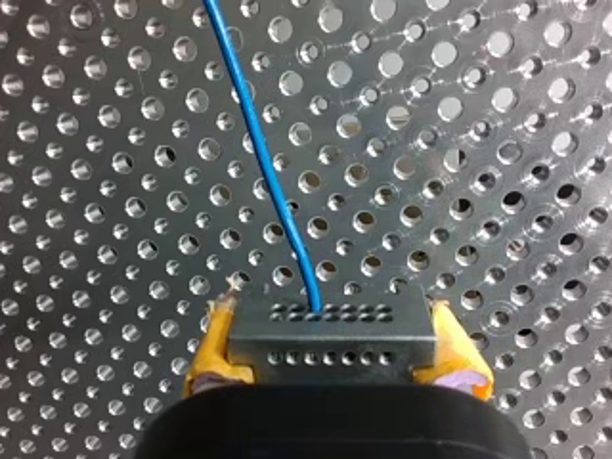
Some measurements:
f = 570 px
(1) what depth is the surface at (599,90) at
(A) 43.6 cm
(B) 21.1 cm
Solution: (B)
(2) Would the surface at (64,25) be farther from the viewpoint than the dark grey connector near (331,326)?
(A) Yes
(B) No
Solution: (A)
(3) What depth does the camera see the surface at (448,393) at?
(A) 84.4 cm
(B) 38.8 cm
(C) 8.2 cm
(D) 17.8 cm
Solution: (C)
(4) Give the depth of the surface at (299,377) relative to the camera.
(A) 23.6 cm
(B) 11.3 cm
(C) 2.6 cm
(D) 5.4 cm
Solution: (B)
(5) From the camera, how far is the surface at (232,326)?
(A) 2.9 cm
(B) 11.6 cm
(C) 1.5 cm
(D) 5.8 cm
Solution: (B)
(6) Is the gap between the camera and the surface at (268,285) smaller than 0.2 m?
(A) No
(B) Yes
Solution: (A)
